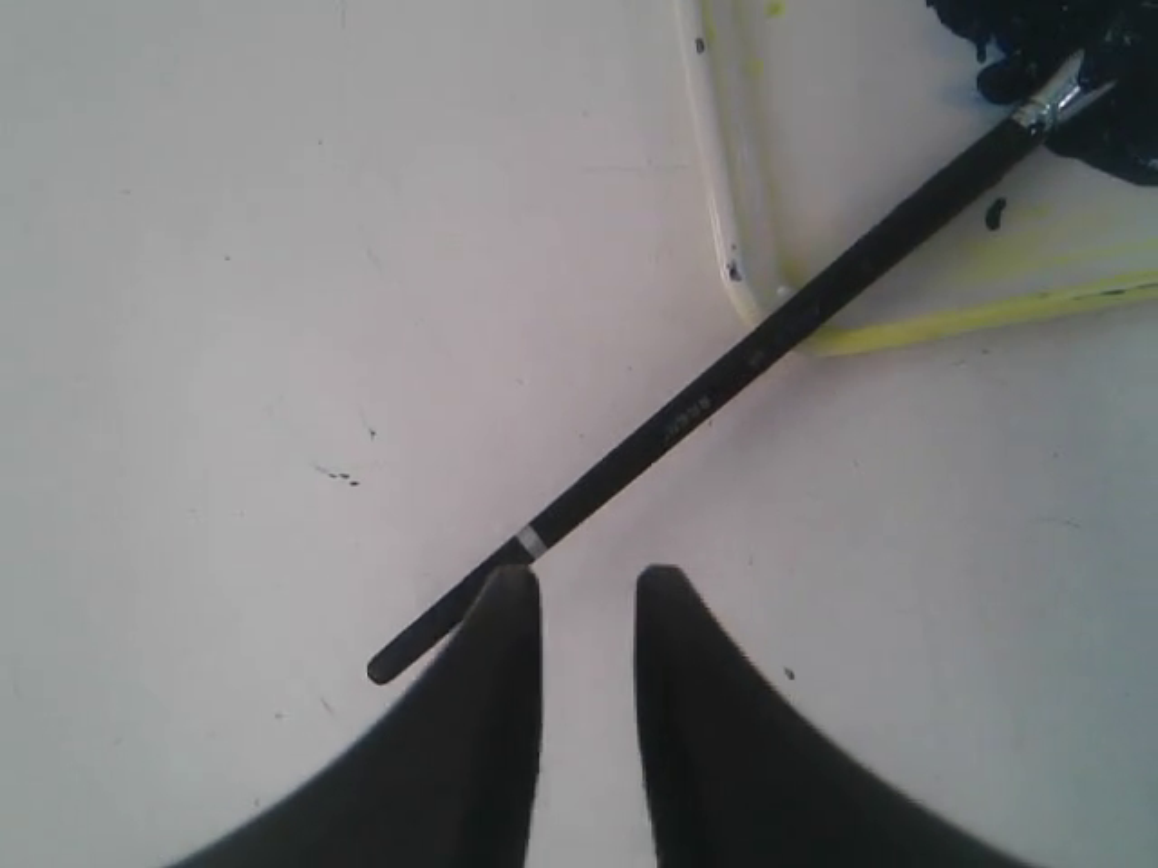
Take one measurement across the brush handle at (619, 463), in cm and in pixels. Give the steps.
Actual size ≈ 24.4 cm
Opposite edges: (367, 671), (1030, 127)
Size in pixels = sqrt((1030 - 367)^2 + (671 - 127)^2) = 858 px
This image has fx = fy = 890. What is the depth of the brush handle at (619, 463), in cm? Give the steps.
Depth = focal length * actual size / size in pixels = 890 * 24.4 / 858 = 25.3 cm
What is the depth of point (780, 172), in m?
0.270
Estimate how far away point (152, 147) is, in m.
0.268
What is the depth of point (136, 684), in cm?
26.8
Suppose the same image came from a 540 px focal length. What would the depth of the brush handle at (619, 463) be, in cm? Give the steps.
Depth = focal length * actual size / size in pixels = 540 * 24.4 / 858 = 15.4 cm
